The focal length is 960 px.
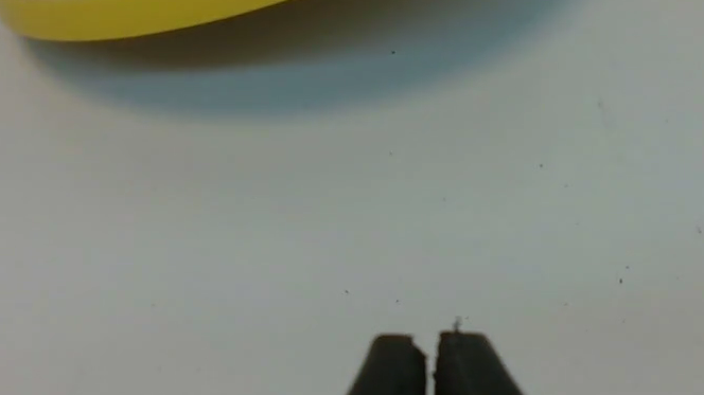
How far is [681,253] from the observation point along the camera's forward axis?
302 mm

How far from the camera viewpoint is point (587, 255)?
12.00 inches

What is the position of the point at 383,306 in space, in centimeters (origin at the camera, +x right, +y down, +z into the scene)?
(1.0, 3.4, 29.8)

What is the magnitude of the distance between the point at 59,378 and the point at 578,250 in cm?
16.3

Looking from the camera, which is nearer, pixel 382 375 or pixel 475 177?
pixel 382 375

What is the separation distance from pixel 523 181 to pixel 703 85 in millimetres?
90

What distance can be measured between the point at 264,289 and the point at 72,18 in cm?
12.4

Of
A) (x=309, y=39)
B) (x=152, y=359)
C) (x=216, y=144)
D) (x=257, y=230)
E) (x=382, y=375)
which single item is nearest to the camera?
(x=382, y=375)

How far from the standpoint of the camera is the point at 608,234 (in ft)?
1.017

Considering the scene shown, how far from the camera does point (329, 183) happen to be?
1.114ft

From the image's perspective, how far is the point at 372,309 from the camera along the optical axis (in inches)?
11.68

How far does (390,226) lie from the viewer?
32.2 cm

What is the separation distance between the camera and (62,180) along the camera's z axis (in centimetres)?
35.5

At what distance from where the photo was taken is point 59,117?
0.382m

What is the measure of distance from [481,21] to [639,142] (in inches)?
3.85

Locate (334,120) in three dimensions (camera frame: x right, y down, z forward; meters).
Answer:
(-0.007, -0.030, 0.366)

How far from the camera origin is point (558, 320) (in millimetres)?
287

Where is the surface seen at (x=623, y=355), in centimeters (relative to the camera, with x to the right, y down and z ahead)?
(7.9, 4.6, 27.6)

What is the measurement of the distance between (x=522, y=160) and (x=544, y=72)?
0.175ft

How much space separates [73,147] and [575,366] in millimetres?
204

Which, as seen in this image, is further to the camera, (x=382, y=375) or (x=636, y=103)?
(x=636, y=103)

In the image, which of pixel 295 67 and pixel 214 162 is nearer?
pixel 214 162

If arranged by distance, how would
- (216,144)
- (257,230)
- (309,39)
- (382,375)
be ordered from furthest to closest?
(309,39)
(216,144)
(257,230)
(382,375)
